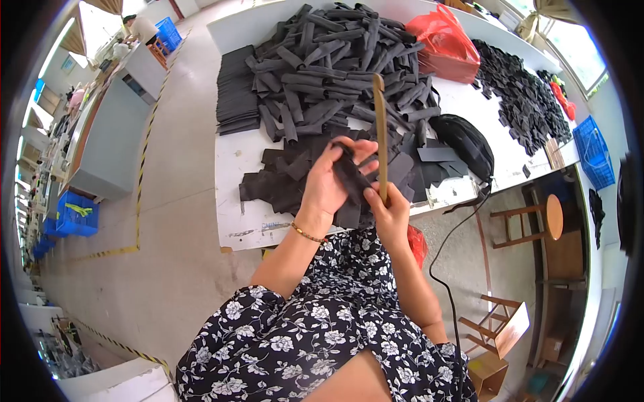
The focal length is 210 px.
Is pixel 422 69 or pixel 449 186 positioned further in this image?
pixel 422 69

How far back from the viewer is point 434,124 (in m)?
0.599

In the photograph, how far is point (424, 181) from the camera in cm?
55.0

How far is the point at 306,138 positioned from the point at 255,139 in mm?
175

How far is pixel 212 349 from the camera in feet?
0.617

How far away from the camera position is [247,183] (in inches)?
22.35

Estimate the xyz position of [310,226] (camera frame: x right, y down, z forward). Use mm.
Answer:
(-15, 38, 347)

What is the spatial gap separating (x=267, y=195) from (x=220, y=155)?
0.808 feet

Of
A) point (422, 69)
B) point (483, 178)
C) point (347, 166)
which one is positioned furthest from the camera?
point (422, 69)

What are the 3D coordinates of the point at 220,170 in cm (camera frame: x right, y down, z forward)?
(-32.6, -10.7, 61.2)

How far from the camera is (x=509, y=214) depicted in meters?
1.211

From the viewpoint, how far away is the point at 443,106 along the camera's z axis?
0.613 m

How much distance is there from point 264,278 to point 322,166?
0.229 meters

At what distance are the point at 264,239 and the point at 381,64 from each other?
25.27 inches

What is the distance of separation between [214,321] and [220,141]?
23.48 inches

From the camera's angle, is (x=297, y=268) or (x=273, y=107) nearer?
(x=297, y=268)

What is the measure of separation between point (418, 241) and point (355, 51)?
105.7 cm

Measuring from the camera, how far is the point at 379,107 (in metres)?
0.238

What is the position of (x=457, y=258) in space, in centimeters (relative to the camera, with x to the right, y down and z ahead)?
(98.5, 39.4, 120.9)

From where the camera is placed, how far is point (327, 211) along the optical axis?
0.353 m

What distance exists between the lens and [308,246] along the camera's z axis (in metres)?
0.354

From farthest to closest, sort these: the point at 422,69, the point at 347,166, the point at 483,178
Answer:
1. the point at 422,69
2. the point at 483,178
3. the point at 347,166

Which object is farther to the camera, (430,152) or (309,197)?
(430,152)
